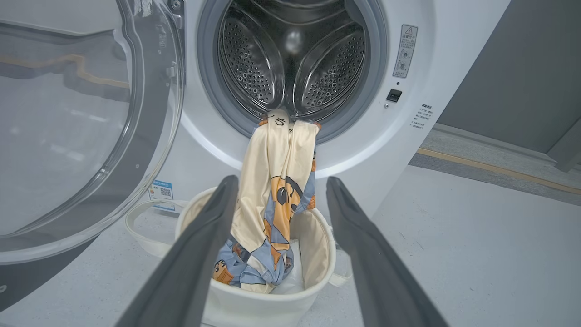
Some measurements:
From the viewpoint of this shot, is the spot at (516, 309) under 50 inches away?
Yes

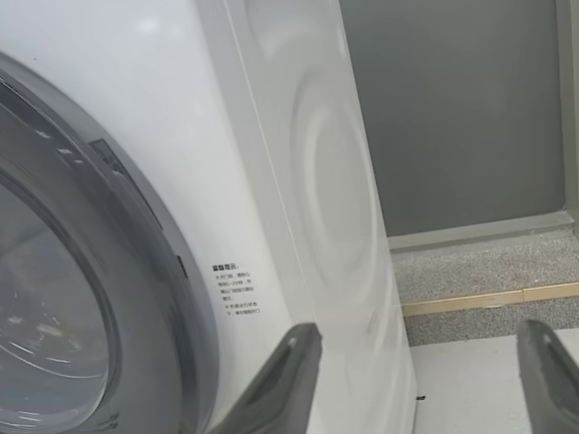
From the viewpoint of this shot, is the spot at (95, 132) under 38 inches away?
Yes

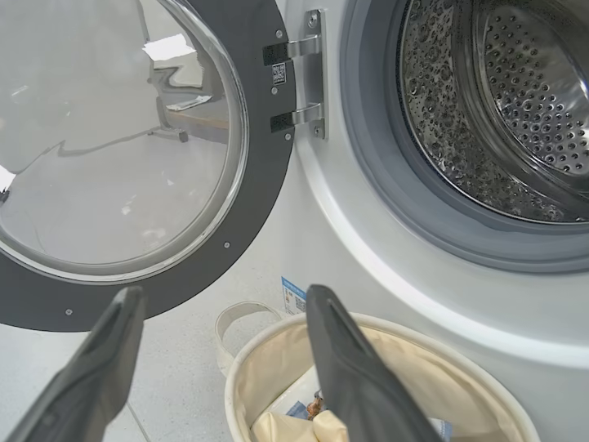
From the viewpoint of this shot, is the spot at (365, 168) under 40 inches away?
Yes

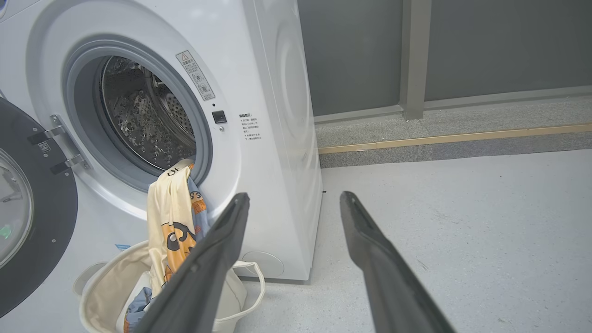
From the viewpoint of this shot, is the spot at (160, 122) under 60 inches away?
Yes

